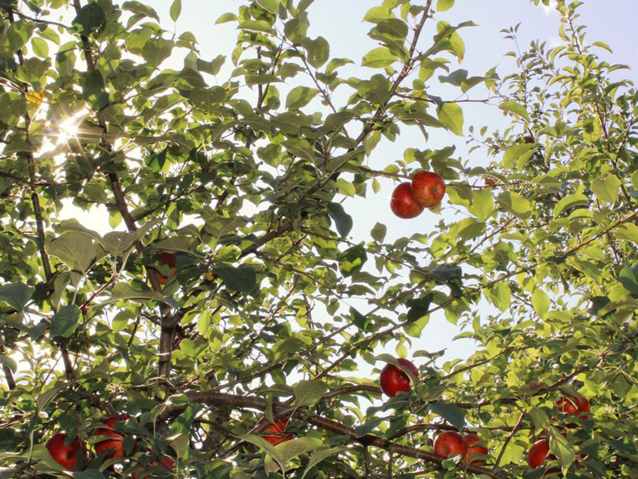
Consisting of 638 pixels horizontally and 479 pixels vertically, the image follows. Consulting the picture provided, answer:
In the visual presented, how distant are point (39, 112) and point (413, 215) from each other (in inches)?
63.7

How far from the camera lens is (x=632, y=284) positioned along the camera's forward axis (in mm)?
1757

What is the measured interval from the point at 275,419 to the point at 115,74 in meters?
1.38

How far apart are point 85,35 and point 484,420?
2.14 meters

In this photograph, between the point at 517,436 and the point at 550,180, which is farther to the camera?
the point at 517,436

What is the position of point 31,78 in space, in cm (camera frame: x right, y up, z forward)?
(-105, 59, 201)

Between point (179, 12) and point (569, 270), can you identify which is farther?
point (569, 270)

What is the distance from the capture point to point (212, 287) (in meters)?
2.23

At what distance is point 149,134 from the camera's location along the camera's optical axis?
83.6 inches

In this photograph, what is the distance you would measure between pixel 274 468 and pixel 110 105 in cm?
124

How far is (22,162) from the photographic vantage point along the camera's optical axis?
2303 millimetres

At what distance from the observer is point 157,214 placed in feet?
8.09

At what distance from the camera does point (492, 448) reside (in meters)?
2.68

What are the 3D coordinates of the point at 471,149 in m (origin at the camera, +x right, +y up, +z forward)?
(1.44, 0.85, 5.21)

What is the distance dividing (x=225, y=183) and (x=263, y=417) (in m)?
0.96

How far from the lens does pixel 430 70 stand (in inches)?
67.7

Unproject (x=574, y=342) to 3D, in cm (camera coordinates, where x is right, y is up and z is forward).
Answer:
(91, -37, 196)

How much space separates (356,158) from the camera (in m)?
1.91

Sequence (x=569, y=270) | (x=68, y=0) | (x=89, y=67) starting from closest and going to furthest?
(x=89, y=67) → (x=68, y=0) → (x=569, y=270)

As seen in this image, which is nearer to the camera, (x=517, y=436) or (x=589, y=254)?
(x=589, y=254)

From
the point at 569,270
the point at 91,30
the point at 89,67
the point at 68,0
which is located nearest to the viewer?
the point at 91,30

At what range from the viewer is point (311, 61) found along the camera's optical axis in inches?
67.7

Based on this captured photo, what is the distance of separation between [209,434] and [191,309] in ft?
2.22
